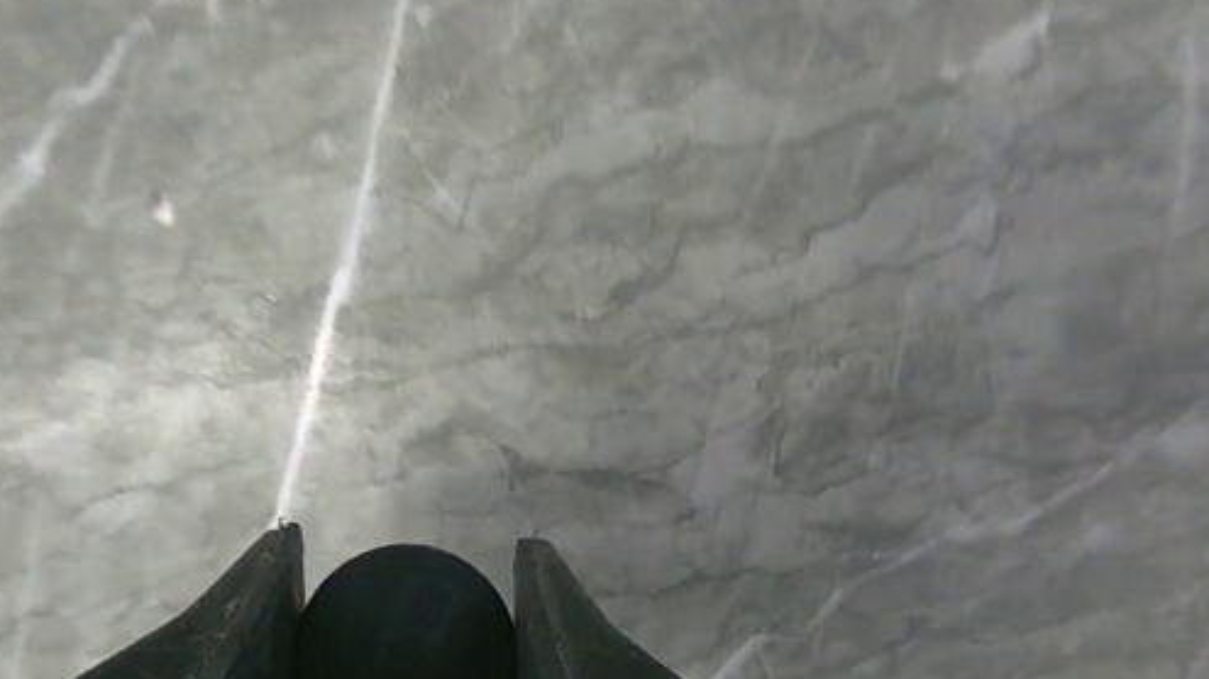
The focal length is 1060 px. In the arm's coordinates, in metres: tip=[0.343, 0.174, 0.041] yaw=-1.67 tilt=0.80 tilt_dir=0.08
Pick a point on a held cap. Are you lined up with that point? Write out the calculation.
Held cap: pixel (406, 665)
Spot straight below the gripper: (410, 560)
Offset right in the image ≈ 0.004 m
Offset up in the image ≈ -0.010 m
Image right, in the arm's axes = (cos(yaw), sin(yaw)) = (cos(-1.67), sin(-1.67)) = (-0.099, -0.995)
Image up, in the arm's axes = (-sin(yaw), cos(yaw)) = (0.995, -0.099)
Move = offset right · image right + offset up · image up = 0.004 · (-0.099, -0.995) + (-0.010) · (0.995, -0.099) = (-0.010, -0.003) m
New position = tip + move = (0.343, 0.174) + (-0.010, -0.003) = (0.333, 0.171) m
Distance to move = √((-0.010)² + (-0.003)²) = 0.010 m
Lined up (within 0.02 m)? 0.010 < 0.02, so yes
